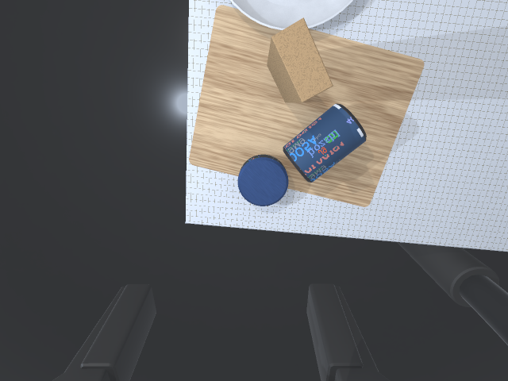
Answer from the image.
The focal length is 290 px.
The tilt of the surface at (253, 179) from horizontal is 0°.
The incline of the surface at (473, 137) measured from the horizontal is 0°.
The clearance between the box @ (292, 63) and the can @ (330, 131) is 0.042 meters.
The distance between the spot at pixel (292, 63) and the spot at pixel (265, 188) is 0.244 meters.
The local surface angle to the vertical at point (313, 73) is 90°.
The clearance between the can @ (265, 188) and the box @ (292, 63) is 0.090 meters.
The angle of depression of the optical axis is 73°.
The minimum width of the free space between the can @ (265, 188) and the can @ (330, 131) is 0.016 meters.
